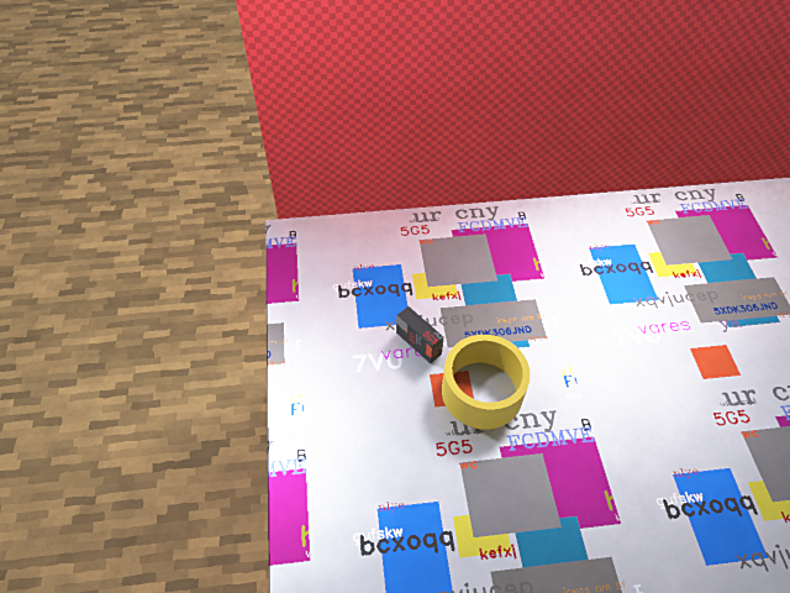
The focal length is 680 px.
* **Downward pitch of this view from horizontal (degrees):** 54
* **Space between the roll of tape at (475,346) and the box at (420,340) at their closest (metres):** 0.02
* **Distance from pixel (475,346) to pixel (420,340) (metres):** 0.06
